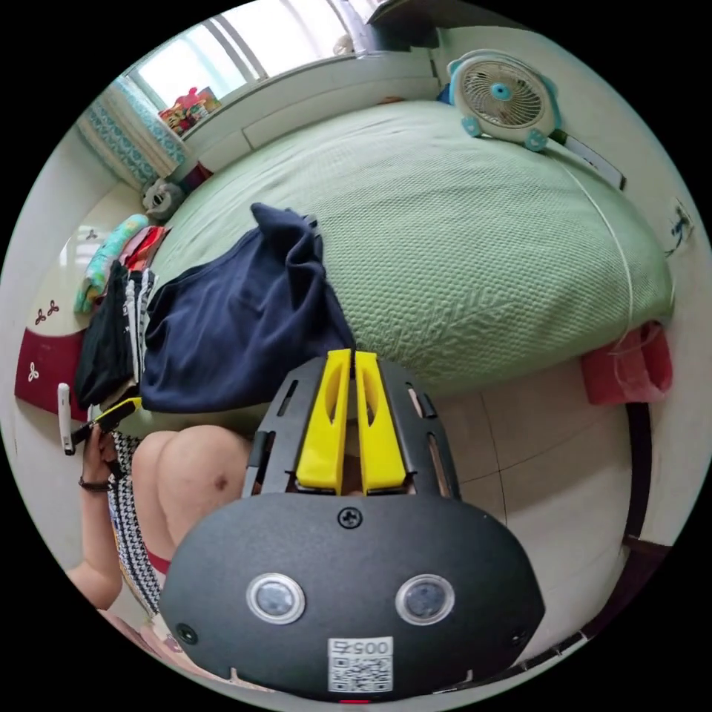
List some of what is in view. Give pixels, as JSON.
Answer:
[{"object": "small fan", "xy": [505, 96]}]

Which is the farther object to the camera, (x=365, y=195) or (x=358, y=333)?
(x=365, y=195)

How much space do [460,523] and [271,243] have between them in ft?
1.211

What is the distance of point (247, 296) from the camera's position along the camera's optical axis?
0.266m

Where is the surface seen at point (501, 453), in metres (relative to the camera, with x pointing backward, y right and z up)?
(-0.545, 0.473, -0.300)

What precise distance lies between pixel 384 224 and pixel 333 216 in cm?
8.9

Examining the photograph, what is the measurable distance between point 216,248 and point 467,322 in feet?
1.776

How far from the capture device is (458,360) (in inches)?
8.34

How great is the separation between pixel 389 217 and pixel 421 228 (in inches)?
2.17

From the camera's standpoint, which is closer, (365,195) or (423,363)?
(423,363)

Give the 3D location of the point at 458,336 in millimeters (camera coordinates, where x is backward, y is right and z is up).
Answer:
(-204, 107, 27)

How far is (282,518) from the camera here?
0.146ft

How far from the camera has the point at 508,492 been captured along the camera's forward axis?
1.629 feet

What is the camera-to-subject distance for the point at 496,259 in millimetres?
199

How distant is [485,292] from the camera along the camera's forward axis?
0.196 m

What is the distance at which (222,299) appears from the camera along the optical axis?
0.293 metres

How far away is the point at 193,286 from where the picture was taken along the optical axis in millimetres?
346

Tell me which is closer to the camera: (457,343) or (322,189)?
(457,343)
